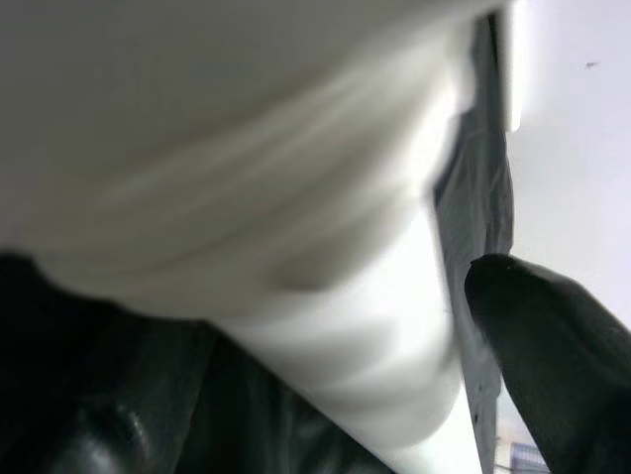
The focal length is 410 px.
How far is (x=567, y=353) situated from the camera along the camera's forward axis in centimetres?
6.2

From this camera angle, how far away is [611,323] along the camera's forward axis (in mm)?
61

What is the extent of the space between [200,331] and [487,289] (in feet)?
0.195

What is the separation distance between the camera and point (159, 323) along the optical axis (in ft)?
0.236

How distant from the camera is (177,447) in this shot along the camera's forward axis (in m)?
0.075

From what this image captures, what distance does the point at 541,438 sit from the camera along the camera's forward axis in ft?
0.225

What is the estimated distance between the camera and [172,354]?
2.74 inches

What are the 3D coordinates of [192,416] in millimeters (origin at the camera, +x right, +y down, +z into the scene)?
(-25, 37, 83)

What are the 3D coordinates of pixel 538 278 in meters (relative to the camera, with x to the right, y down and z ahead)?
(0.040, 0.007, 0.071)

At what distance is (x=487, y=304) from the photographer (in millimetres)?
84

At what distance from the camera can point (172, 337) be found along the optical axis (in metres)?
0.071

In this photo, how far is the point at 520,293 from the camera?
0.074 metres

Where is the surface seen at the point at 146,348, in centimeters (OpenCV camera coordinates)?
(-2.7, 1.8, 6.4)
